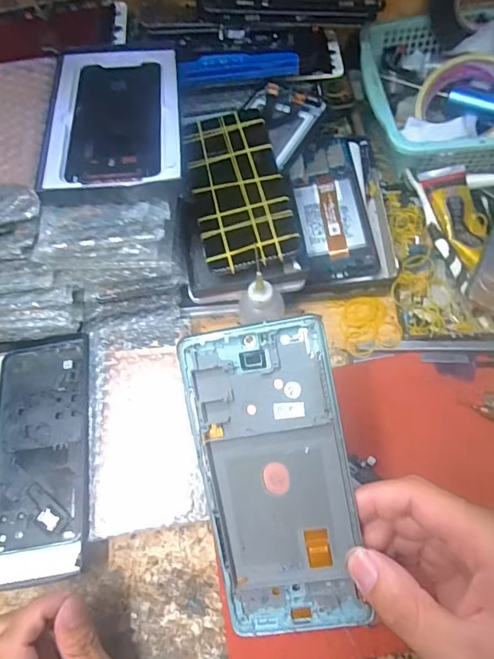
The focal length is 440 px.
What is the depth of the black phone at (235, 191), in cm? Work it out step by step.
Edges: (219, 114), (257, 266)
Physical size across the view ≈ 13.2 cm
Size in the image = √((257 − 219)² + (266 − 114)²) = 157 px
Distance = focal length × physical size / size in the image = 440 × 13.2 / 157 = 37.0 cm
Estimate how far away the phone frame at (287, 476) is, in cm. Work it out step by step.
Edges: (247, 325), (304, 631)
Physical size across the view ≈ 15.8 cm
Size in the image = √((304 − 247)² + (631 − 325)²) = 311 px
Distance = focal length × physical size / size in the image = 440 × 15.8 / 311 = 22.4 cm
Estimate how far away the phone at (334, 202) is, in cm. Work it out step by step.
Edges: (320, 144), (346, 281)
Physical size across the view ≈ 13.5 cm
Size in the image = √((346 − 320)² + (281 − 144)²) = 139 px
Distance = focal length × physical size / size in the image = 440 × 13.5 / 139 = 42.7 cm
